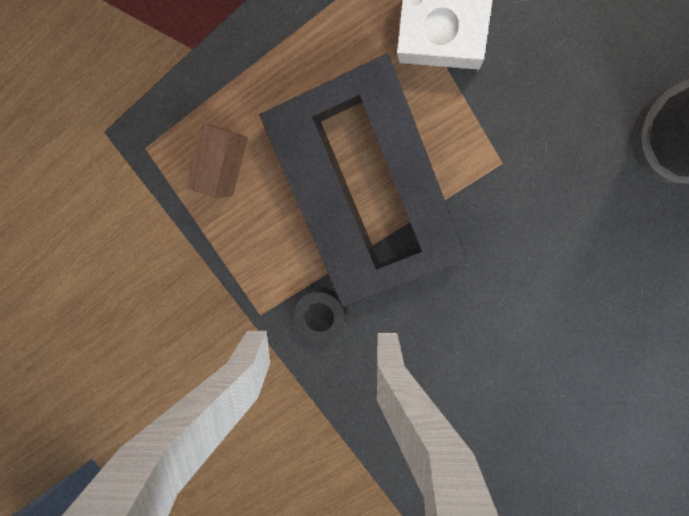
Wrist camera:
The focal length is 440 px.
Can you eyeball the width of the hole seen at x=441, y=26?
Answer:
~1 inch
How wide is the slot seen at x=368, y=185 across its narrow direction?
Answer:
~2 inches
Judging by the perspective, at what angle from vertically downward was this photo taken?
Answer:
~15°
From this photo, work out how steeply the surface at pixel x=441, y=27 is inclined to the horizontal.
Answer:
~0°
